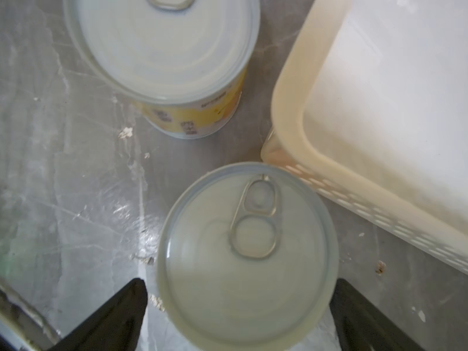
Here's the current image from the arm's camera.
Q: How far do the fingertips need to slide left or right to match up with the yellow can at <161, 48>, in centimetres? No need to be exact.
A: left by 3 cm
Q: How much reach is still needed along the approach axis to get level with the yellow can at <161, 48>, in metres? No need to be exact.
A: 0.03 m
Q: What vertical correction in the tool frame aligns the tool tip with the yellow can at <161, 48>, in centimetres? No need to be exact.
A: up by 10 cm
